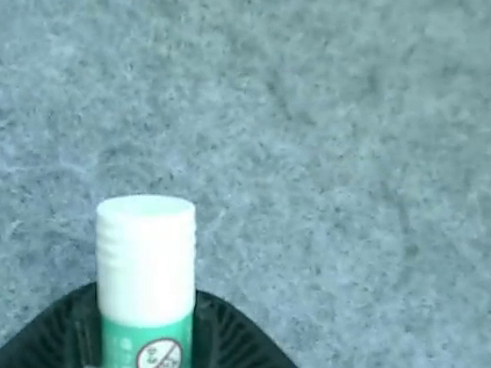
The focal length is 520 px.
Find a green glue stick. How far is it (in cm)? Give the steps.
Pixel: (145, 253)
Edge pixels: (103, 337), (190, 337)
Size in pixels = 190 − 103 = 87 px
Actual size ≈ 1.9 cm
Distance = focal length × actual size ÷ size in pixels = 520 × 1.9 ÷ 87 = 11.4 cm
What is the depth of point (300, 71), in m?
0.155
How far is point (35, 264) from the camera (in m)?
0.157
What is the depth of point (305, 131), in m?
0.156
